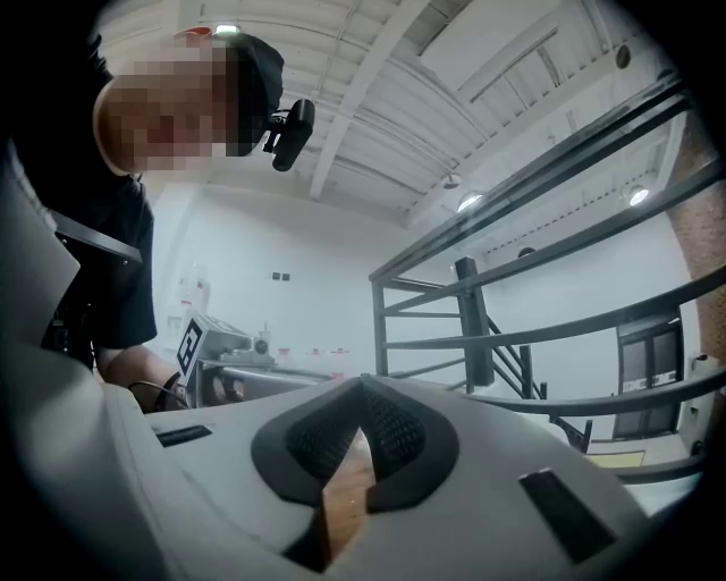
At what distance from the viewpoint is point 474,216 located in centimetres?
48.9

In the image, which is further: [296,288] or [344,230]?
[344,230]

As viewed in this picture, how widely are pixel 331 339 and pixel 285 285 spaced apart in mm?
999

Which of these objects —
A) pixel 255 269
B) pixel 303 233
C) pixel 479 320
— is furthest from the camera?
pixel 303 233

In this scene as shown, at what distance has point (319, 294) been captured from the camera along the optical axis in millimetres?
2435

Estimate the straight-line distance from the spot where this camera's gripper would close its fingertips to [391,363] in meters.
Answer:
2.665

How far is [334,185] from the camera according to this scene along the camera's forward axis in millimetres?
2985

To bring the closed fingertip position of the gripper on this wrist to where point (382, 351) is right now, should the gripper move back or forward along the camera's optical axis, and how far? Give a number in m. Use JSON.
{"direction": "forward", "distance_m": 0.857}

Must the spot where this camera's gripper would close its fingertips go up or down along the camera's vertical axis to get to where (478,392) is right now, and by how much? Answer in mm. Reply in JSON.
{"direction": "down", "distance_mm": 875}

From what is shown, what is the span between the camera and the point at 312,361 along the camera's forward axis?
2094 millimetres

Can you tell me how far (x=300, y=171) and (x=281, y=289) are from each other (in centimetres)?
214.7

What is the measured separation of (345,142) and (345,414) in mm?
3216

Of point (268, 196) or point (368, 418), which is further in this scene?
point (268, 196)

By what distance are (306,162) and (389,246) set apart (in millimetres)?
2144

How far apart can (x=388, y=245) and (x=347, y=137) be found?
2.001 meters

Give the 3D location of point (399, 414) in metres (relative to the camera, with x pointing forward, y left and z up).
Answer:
(0.067, -0.017, -0.057)

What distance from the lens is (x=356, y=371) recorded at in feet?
7.431

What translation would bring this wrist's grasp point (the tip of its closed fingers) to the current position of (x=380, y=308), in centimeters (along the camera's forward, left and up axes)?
(93.2, -11.9, -6.5)

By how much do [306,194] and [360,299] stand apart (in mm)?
2159

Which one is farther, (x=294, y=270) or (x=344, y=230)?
(x=344, y=230)

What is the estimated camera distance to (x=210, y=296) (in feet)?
5.948

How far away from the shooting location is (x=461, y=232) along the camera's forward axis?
0.546m

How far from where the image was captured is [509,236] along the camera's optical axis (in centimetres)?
381.0

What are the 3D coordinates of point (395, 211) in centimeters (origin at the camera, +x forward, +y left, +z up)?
(367.9, -75.3, 176.1)

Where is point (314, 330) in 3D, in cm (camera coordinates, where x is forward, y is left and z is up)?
(224.4, 64.3, -56.9)

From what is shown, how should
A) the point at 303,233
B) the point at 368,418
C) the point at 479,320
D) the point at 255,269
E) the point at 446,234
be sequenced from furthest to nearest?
the point at 303,233
the point at 255,269
the point at 479,320
the point at 446,234
the point at 368,418

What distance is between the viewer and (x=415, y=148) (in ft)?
7.541
